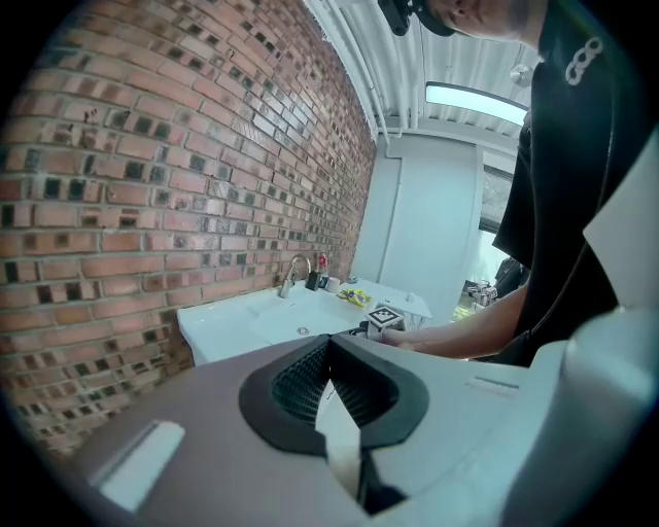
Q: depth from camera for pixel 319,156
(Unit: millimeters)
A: 849 mm
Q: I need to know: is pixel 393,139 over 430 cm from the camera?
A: No
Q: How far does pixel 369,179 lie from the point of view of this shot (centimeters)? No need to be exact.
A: 184 cm
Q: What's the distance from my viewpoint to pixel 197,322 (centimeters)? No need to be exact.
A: 41 cm
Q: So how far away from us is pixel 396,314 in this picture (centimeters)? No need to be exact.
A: 31 cm
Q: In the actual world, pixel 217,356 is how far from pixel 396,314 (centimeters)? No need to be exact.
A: 47 cm
